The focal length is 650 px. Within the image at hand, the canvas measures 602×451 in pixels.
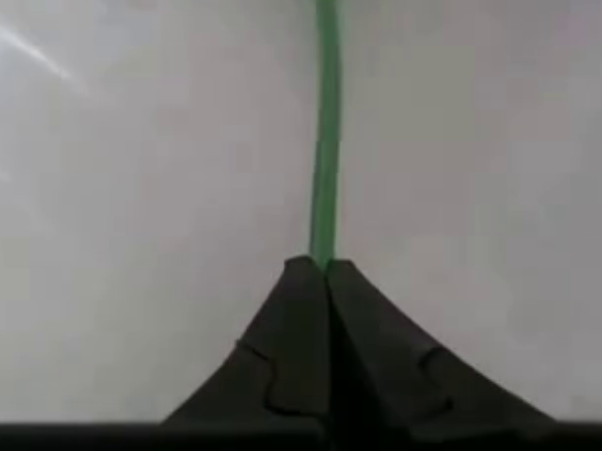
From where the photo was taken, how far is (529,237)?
0.558 ft

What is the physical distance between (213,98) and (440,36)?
2.81 inches

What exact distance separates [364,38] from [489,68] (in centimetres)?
3.8

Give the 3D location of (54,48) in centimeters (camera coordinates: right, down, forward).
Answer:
(-8.3, -6.0, 20.9)

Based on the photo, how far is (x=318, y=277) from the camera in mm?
98

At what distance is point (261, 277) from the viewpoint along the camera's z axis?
0.174 metres

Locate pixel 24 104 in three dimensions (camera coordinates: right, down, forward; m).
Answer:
(-0.090, -0.040, 0.202)

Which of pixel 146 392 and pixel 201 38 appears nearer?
pixel 146 392

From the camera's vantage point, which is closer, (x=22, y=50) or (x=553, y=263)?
(x=553, y=263)

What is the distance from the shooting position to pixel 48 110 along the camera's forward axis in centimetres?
20.0

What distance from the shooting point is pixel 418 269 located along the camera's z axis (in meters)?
0.171

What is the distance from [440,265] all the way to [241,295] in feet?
0.173

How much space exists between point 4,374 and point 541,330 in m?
0.141

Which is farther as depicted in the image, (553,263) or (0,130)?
(0,130)

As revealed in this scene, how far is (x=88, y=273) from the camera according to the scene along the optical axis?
18.0 cm

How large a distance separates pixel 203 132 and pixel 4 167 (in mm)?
64

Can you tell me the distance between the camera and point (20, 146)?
0.646 feet

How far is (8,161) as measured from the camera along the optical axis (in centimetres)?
19.5

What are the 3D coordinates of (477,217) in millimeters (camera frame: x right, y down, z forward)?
(47, -2, 174)

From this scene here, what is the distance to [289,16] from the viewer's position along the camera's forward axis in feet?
0.664

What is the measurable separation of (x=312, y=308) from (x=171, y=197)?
0.109 m
